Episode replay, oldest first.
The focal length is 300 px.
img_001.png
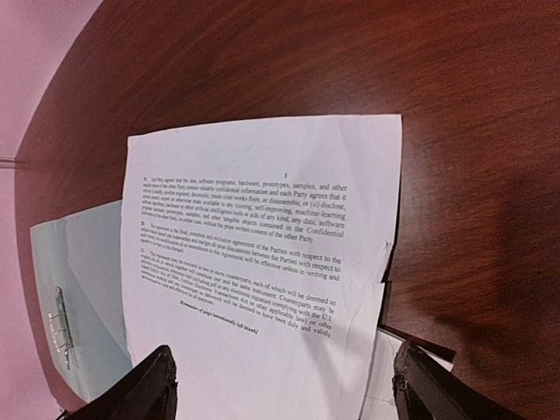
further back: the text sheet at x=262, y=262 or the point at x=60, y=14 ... the point at x=60, y=14
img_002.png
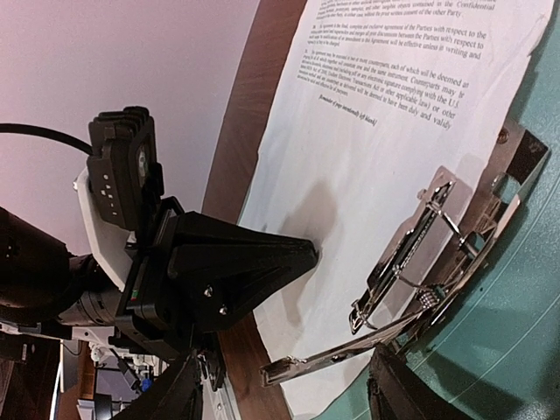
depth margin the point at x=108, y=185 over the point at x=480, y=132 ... 27 millimeters
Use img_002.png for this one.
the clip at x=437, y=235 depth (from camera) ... 99 millimeters
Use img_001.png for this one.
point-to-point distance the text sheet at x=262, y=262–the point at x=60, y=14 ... 496 millimeters
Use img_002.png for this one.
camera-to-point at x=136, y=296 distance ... 138 millimeters
